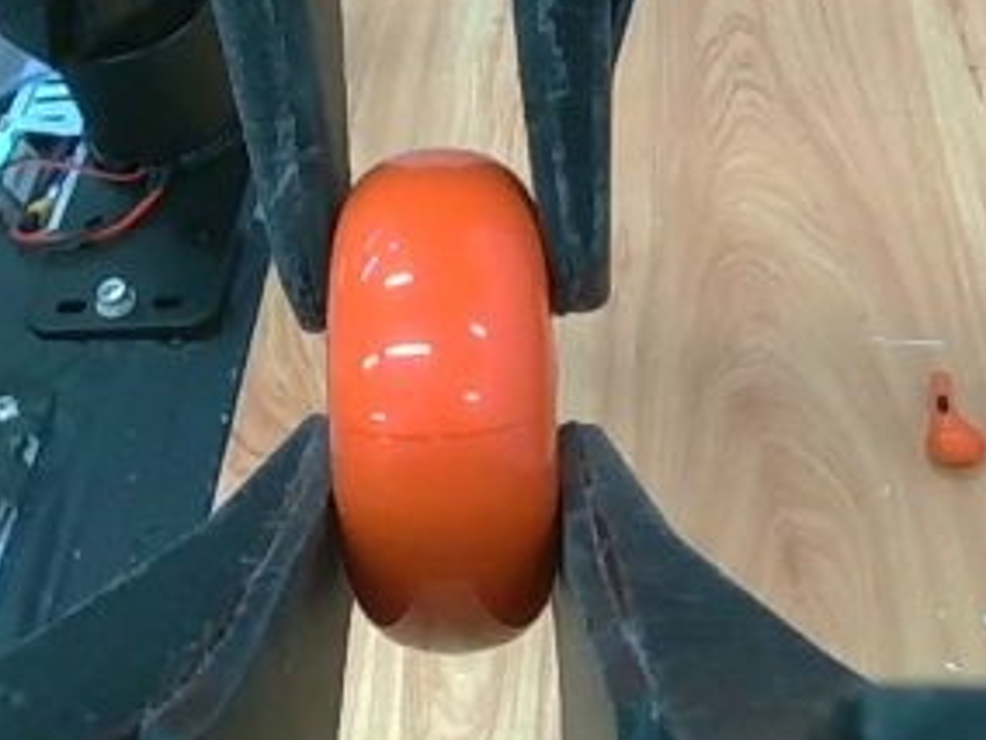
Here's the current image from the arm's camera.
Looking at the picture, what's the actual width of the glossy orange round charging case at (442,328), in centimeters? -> 1.9
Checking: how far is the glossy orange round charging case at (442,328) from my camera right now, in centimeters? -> 11.5
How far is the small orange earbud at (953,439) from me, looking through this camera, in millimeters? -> 376
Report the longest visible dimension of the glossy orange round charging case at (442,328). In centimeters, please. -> 4.5
